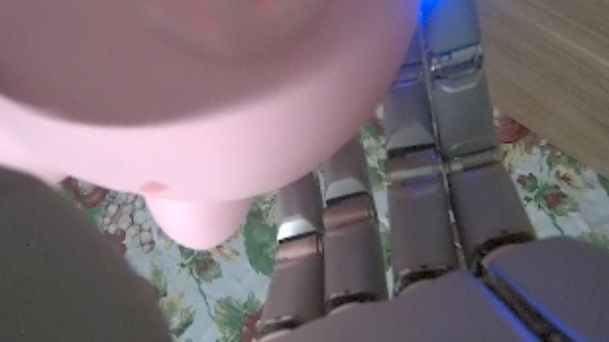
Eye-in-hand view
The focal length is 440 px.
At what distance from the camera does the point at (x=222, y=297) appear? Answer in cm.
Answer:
53.7 cm.
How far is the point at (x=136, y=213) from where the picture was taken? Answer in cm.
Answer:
60.2 cm.
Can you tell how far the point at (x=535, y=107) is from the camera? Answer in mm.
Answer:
470 mm.
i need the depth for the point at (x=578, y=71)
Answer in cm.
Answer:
38.3 cm.
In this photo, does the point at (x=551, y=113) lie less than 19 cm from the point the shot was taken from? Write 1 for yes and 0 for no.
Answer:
0
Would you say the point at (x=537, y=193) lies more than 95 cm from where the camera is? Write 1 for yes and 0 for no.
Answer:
0
